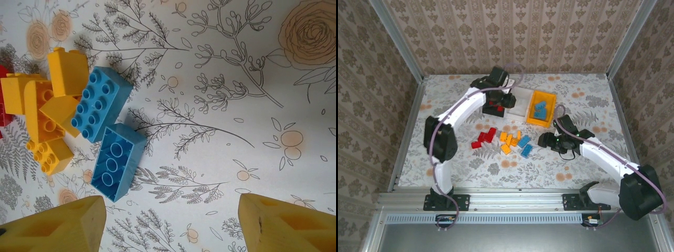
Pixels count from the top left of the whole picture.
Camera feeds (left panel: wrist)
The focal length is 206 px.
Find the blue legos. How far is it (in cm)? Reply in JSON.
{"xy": [108, 133], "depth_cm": 17.6}
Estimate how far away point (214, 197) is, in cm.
16.5
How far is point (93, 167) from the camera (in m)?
0.222
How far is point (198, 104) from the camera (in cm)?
15.8
